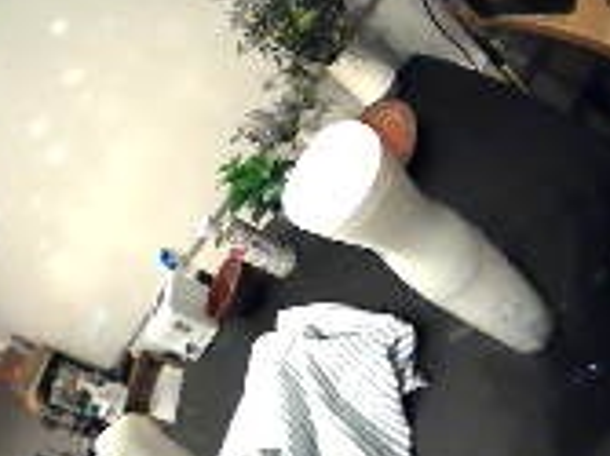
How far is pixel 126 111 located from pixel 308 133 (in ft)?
1.774

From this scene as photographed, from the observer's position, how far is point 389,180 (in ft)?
0.339

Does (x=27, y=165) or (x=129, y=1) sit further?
(x=27, y=165)

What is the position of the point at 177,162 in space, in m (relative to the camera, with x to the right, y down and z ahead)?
(-0.393, -0.206, 0.783)

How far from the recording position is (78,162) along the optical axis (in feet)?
2.379

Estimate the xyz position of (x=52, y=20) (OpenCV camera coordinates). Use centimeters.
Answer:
(-67.9, -60.2, 43.2)

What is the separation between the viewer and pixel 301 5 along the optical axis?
0.417m

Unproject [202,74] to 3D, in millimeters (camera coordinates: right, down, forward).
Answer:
(-257, -411, 634)

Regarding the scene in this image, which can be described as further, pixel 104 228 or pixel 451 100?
pixel 104 228

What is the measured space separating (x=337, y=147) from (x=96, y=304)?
1658mm

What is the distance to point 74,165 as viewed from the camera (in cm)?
73.0

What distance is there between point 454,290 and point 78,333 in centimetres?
217.2

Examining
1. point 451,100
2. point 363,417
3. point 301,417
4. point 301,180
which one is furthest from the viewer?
point 451,100

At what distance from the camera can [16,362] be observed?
1328 millimetres

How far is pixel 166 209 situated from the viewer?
887mm

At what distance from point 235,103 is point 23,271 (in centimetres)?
153.2

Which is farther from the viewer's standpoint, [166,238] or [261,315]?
[166,238]

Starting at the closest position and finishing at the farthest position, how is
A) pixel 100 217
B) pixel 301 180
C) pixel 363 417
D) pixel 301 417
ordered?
pixel 301 180 < pixel 363 417 < pixel 301 417 < pixel 100 217

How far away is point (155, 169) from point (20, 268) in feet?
3.874

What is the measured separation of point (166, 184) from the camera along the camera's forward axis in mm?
826

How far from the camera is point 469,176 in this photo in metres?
0.364

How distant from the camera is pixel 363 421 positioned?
279 millimetres

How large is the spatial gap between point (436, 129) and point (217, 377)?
75.6cm
